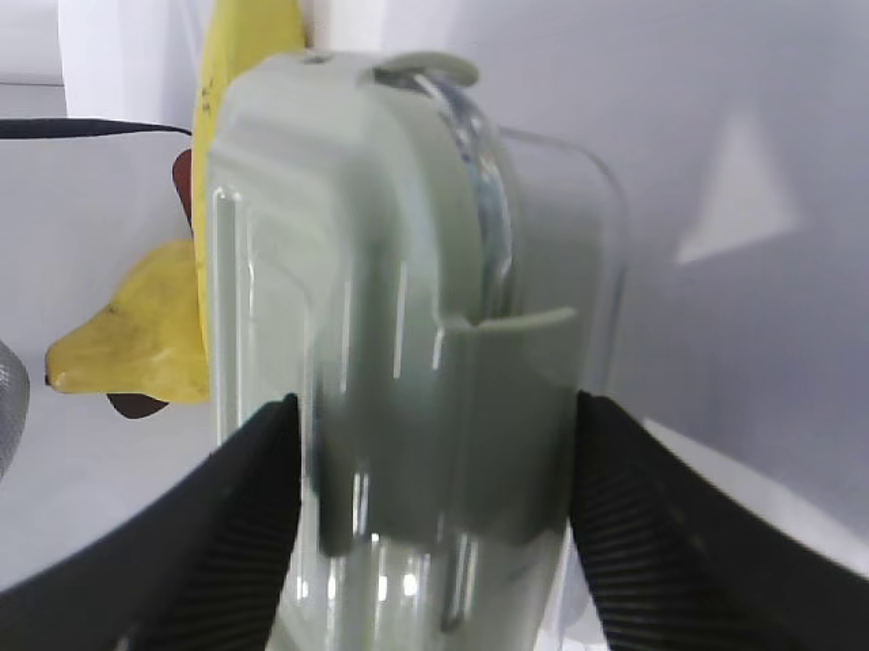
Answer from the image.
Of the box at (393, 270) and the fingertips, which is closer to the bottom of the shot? The fingertips are closer to the bottom edge than the box at (393, 270).
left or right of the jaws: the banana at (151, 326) That's left.
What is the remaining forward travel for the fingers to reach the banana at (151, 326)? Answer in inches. 5.7 inches in the pointing direction.
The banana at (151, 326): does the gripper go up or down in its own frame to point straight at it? It's down.
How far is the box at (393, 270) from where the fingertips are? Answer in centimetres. Close to 4.2 centimetres.
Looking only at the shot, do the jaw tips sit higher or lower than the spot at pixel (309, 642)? The jaw tips are higher in the shot.
